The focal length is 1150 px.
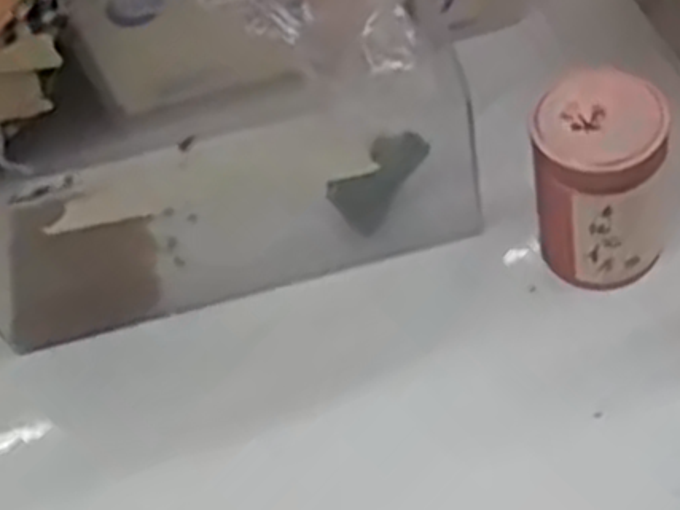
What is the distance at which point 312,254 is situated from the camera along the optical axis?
0.436 m

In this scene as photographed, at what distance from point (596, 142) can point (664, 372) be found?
0.082m

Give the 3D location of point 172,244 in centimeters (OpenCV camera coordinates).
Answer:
(-5.9, -0.3, 44.6)

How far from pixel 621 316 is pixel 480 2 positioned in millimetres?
159

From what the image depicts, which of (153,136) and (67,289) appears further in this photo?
(153,136)

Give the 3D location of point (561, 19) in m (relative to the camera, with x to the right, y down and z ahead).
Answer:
(0.097, -0.101, 0.499)

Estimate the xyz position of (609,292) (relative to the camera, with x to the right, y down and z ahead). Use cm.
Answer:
(9.5, 1.3, 39.9)

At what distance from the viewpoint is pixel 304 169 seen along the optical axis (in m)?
0.447

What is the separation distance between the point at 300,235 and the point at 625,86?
5.34 inches

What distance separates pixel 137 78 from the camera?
1.556 ft

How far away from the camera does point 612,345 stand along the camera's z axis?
38.6 centimetres

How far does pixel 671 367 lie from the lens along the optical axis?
0.374 metres

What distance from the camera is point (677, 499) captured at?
0.345 metres

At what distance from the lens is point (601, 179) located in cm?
35.3

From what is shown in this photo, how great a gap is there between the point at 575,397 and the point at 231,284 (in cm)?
13.6

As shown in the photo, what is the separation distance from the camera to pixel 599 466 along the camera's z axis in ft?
1.175

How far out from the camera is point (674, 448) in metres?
0.356

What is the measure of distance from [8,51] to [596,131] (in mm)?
203

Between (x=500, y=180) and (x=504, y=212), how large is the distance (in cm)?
1.5
